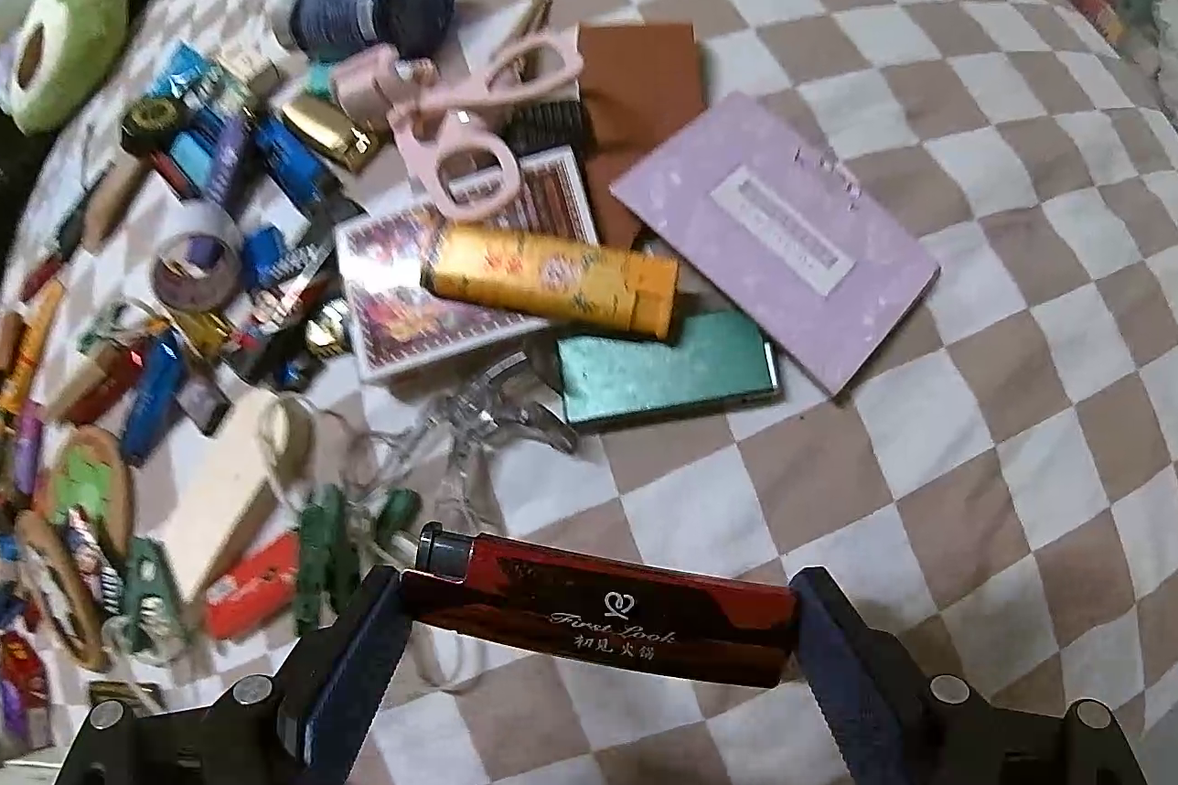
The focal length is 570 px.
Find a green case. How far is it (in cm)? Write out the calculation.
Location: (665, 368)
Edge pixels: (563, 386), (772, 351)
Size in the image = sqrt((772 - 563)^2 + (386 - 351)^2) = 212 px
True size ≈ 6.3 cm
Distance from the camera = focal length * true size / size in the image = 570 * 6.3 / 212 = 16.9 cm
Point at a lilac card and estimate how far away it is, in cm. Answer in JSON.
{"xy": [779, 244], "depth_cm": 15.9}
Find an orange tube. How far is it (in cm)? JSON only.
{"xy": [551, 276], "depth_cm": 16.1}
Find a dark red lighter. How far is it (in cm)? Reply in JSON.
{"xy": [605, 607], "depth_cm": 10.5}
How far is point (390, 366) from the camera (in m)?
0.172
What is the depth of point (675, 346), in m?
0.165
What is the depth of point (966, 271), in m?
0.153
